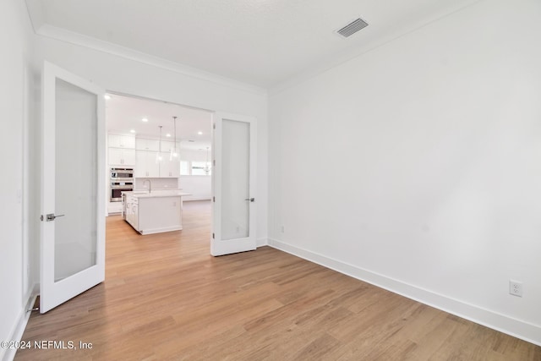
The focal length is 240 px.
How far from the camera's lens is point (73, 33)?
9.46 feet

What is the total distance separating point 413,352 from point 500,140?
1.98 meters

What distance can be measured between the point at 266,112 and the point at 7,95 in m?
3.69

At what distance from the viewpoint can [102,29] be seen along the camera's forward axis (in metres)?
2.83

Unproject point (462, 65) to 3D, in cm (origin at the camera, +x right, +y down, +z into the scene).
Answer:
(190, -114, 237)

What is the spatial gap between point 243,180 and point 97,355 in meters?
3.13

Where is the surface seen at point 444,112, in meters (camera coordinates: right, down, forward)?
(1.80, -0.70, 2.49)

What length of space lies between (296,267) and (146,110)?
5072 mm

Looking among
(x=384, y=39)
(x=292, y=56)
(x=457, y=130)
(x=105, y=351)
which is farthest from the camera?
(x=292, y=56)

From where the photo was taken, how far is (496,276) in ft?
7.17

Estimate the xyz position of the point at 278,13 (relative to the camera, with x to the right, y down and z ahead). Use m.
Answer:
(0.09, -1.78, 2.55)

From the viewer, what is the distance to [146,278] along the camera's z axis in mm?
3197

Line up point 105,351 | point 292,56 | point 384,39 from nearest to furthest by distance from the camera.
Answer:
point 105,351, point 384,39, point 292,56

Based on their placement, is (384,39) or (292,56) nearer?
(384,39)

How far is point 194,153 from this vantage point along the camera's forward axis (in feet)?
42.6

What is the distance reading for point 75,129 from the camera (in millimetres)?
2844

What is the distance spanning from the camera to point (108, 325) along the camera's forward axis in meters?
2.16

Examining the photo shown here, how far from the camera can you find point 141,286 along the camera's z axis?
9.73 ft

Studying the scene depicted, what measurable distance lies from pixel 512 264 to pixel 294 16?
3174 mm

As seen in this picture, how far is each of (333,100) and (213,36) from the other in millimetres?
1863

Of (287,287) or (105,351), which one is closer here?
(105,351)

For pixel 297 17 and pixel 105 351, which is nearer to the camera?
pixel 105 351

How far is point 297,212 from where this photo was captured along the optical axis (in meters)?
4.23
